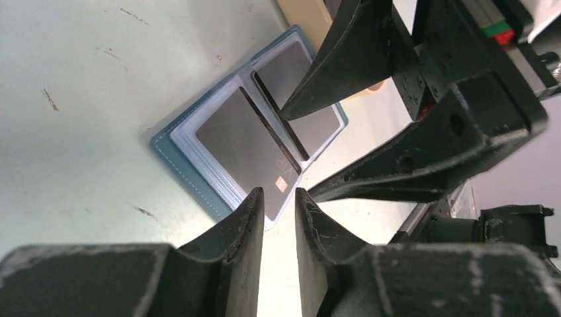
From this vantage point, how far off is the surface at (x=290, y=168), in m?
Approx. 0.230m.
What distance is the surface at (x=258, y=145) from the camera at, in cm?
Approx. 20.7cm.
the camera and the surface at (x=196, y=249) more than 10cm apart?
No.
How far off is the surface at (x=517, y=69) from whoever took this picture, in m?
Approx. 0.081m.
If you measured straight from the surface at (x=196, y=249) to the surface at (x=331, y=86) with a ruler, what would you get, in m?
Approx. 0.141m.
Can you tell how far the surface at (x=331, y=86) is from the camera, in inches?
Approx. 7.2in.
